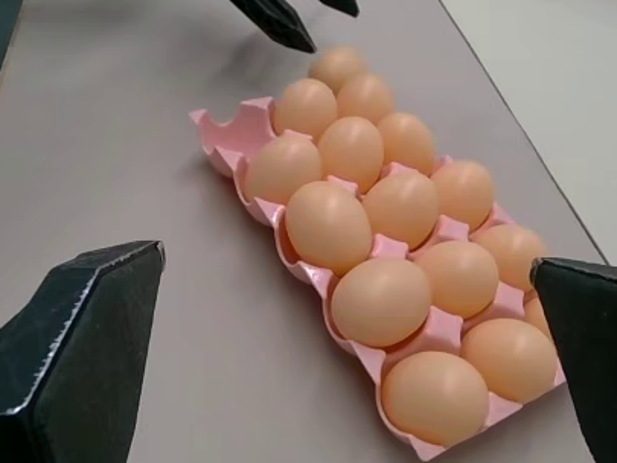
Camera distance of the loose egg located at column 337, row 69? [centimeters] Roughly is fine. Format: JSON
=> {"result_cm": 42}
What is the Euclidean distance between the carton located at column 232, row 136 and the loose egg located at column 337, row 69? [centimeters] Roughly is fine. Format: JSON
=> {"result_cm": 10}
Report the point-to-point distance between the spot at pixel column 553, row 200 and the spot at pixel column 425, row 32. [centimeters] Roughly is fine. Format: JSON
=> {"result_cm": 22}
The carton located at column 232, row 136 — depth? [centimeters] Roughly is fine. Format: JSON
=> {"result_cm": 37}
What is the distance between the spot at pixel column 118, row 372 and the spot at pixel column 480, row 357, measured point to point? [centimeters] Roughly is fine. Format: JSON
=> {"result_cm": 22}
Estimate the distance between the camera and the spot at pixel column 26, row 201. [centimeters] Roughly is fine. Format: JSON
=> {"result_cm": 31}
I want to know how far the spot at pixel column 425, row 32 is from the camera. [centimeters] Roughly is fine. Format: JSON
=> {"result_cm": 57}
I'd like the distance from the camera to the spot at pixel column 553, row 200. [centimeters] Roughly is fine. Format: JSON
=> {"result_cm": 43}
